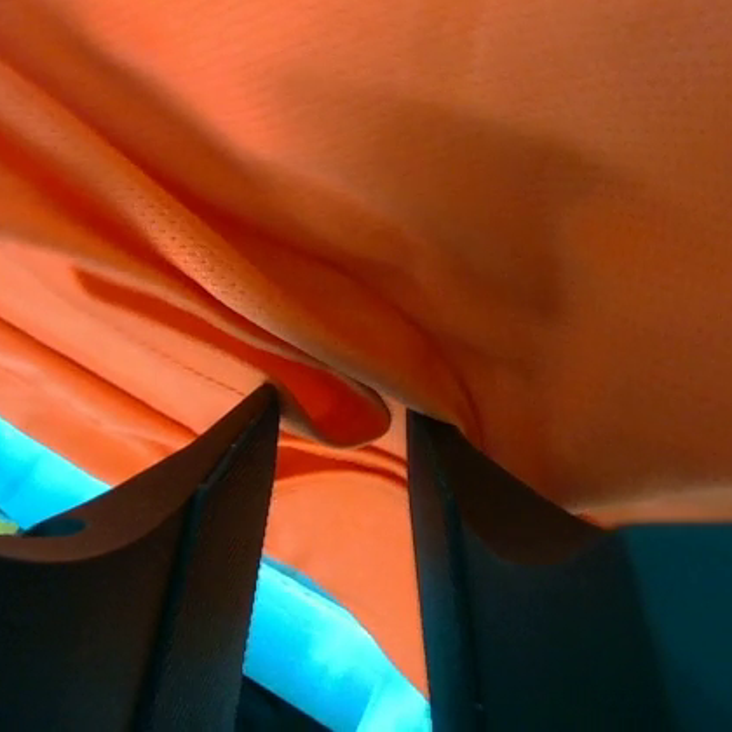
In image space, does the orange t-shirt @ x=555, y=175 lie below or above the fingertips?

The orange t-shirt @ x=555, y=175 appears above the fingertips in the picture.

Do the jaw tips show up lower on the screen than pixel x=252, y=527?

No.

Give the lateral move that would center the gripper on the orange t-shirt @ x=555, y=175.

Approximately 0.032 meters to the right.

